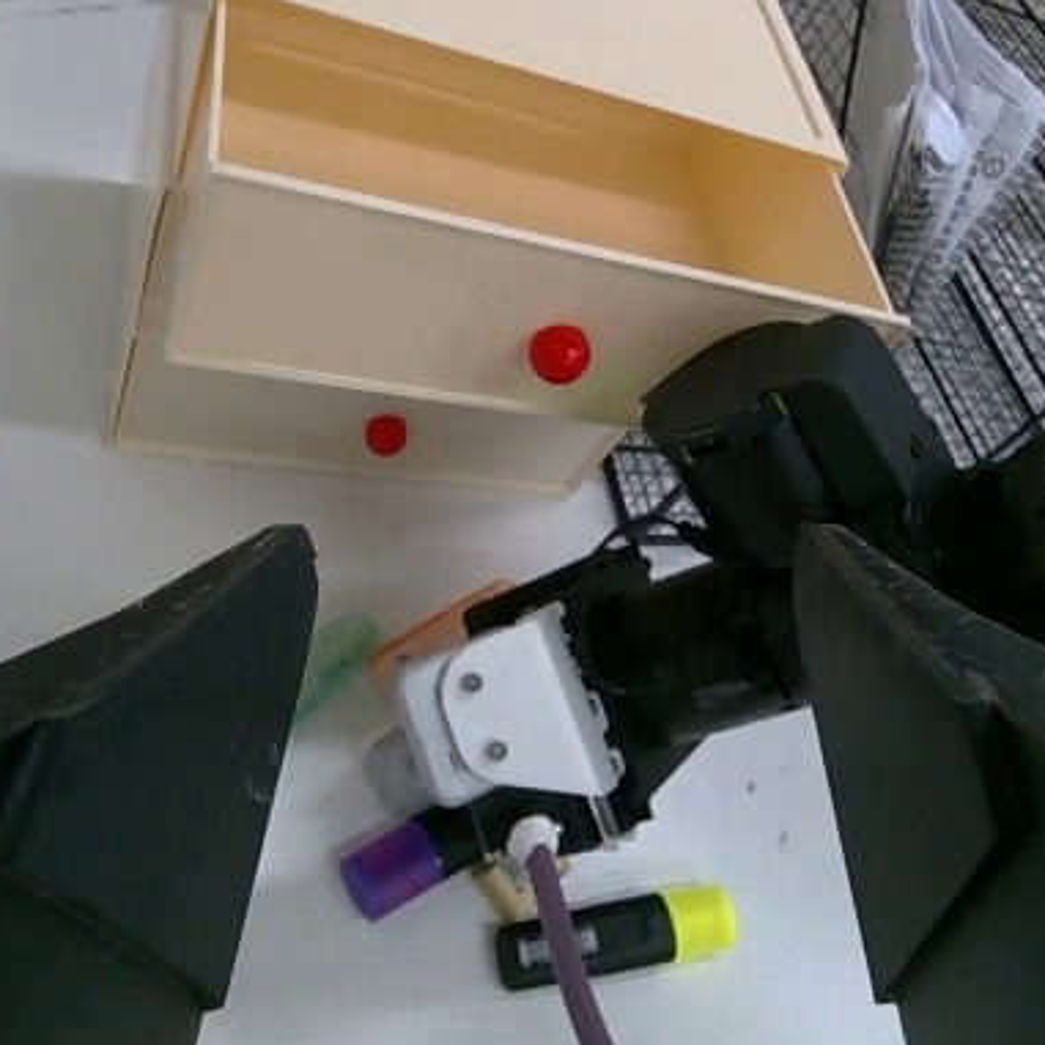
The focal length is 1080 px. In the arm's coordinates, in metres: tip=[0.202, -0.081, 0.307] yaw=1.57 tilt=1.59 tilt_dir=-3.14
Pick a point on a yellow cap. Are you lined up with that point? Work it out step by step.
Yellow cap: at (706, 928)
Where the gripper would land if it went straight down: (184, 1000)
Gap right in the image ≈ 0.199 m
Gap up in the image ≈ 0.043 m
Image right, in the arm's axes = (cos(yaw), sin(yaw)) = (cos(1.57), sin(1.57)) = (0.001, 1.000)
Image up, in the arm's axes = (-sin(yaw), cos(yaw)) = (-1.000, 0.001)
Move = gap right × image right + gap up × image up = 0.199 × (0.001, 1.000) + 0.043 × (-1.000, 0.001) = (-0.043, 0.199) m
New position = tip + move = (0.202, -0.081) + (-0.043, 0.199) = (0.159, 0.118) m
Distance to move = √((-0.043)² + 0.199²) = 0.204 m
Lined up (within 0.02 m)? 0.204 ≥ 0.02, so no
